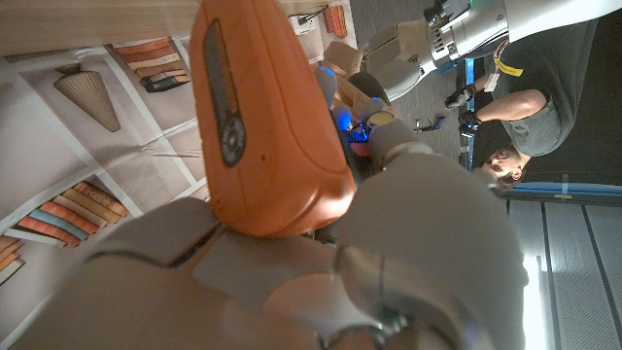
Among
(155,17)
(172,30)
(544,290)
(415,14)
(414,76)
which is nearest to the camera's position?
(414,76)

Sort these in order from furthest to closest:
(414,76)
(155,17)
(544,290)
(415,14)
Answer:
(415,14)
(544,290)
(155,17)
(414,76)

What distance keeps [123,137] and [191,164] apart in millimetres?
160

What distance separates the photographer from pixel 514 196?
68.54 inches

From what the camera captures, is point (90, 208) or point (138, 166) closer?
point (90, 208)

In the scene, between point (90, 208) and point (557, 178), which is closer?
point (90, 208)

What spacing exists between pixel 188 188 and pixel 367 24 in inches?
70.82

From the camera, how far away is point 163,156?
22.98 inches

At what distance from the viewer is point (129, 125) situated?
1.742 feet

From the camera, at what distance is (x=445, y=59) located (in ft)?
0.877

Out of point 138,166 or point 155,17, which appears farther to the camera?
point 138,166

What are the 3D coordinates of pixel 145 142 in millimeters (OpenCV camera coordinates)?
(-436, -95, 556)

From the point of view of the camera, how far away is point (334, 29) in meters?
1.021

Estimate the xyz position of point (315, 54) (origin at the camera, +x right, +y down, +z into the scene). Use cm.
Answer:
(0.2, -53.4, 97.9)

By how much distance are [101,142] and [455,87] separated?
2058 mm

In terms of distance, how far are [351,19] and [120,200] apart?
1188mm

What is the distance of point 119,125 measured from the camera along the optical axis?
51.8 centimetres

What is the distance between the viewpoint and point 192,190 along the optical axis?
2.084ft

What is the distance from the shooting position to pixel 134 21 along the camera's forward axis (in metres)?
0.443

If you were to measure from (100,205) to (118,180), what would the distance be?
6.1 cm

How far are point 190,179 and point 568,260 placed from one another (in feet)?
6.442

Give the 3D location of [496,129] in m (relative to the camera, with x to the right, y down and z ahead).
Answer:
(1.366, -0.368, 1.630)

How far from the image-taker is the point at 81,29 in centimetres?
40.4
